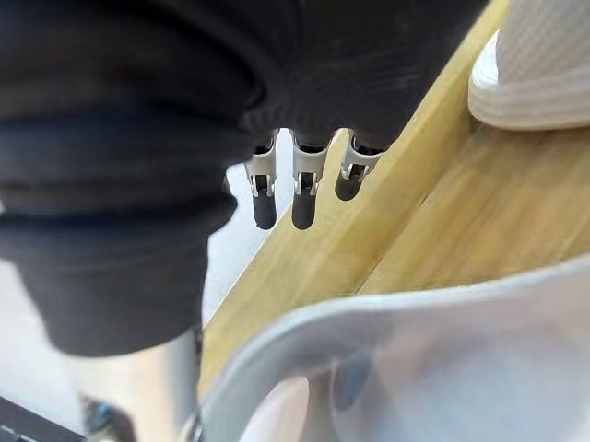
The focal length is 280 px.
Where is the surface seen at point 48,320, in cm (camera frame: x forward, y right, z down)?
(5.0, -4.4, 1.6)

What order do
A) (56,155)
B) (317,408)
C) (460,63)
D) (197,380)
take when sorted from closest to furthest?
(56,155) → (197,380) → (317,408) → (460,63)

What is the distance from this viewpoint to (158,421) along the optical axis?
0.061 meters

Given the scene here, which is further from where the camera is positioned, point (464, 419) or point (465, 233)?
point (465, 233)

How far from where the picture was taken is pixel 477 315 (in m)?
0.121

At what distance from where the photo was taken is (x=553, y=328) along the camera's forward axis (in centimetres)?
10.6

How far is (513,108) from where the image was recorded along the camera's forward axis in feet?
0.393

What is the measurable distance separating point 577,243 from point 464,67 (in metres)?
0.137

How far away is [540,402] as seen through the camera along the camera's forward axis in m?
0.104

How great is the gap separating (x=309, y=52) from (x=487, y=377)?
0.466 ft

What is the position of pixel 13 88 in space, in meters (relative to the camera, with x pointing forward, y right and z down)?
(0.033, -0.033, -0.017)

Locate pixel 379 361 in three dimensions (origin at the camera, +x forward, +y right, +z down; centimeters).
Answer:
(14.5, 4.8, 6.8)

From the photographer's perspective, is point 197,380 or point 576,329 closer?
point 197,380

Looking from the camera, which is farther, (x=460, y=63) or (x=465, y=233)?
(x=460, y=63)

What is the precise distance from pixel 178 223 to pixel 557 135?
15.8 cm

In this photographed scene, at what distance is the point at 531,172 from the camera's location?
126 mm

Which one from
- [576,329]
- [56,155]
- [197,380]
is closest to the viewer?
[56,155]

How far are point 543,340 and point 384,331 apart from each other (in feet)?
0.206

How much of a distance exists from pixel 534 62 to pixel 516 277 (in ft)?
0.275

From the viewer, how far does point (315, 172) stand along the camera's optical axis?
0.392 ft

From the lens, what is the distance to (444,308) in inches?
5.06

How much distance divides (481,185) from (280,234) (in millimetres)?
120

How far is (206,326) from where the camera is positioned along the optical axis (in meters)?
0.190
